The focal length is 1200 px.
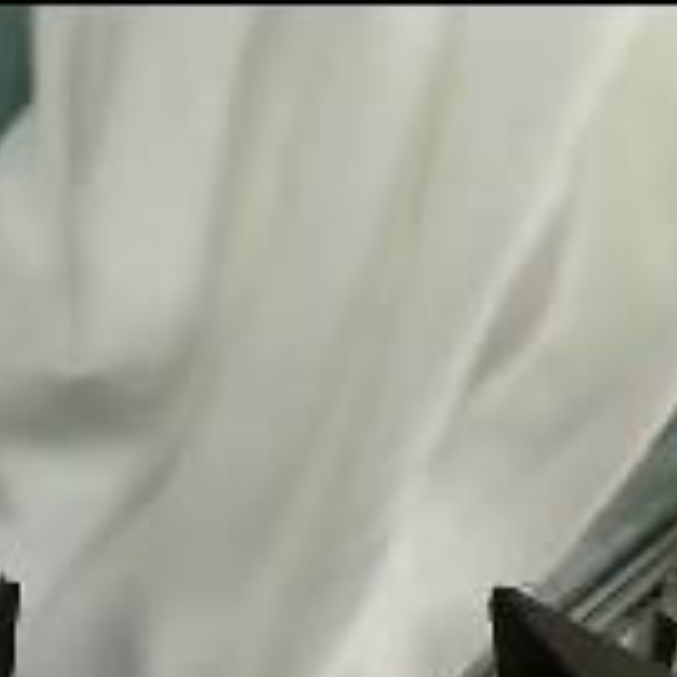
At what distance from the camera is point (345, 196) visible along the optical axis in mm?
277

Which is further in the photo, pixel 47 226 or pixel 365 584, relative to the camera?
pixel 365 584

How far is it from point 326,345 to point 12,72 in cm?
11.2

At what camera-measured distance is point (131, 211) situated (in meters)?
0.22

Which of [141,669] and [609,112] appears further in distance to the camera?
[609,112]

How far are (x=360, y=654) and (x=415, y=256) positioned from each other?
116mm

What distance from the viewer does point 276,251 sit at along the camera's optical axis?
0.856 ft

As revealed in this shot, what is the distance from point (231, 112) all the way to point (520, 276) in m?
0.14

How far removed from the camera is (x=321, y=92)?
0.853 feet

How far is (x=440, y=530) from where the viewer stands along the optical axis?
35.8 cm

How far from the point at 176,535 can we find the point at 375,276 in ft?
0.27

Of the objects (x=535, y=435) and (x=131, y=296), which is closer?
(x=131, y=296)

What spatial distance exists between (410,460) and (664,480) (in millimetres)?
228

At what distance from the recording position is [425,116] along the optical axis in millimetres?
293

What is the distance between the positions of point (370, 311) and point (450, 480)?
80 mm

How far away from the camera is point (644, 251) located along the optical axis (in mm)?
422

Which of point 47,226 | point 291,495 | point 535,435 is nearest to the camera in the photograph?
point 47,226

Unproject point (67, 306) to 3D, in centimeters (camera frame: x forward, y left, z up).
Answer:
(21.5, 4.9, 0.6)

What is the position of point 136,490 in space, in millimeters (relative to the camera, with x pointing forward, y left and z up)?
(240, 41, -31)

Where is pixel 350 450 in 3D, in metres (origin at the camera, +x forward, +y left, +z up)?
(0.303, -0.003, -0.028)

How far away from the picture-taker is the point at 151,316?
234 mm

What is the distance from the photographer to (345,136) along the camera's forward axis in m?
0.27

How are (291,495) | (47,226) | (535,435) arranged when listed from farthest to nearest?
(535,435)
(291,495)
(47,226)
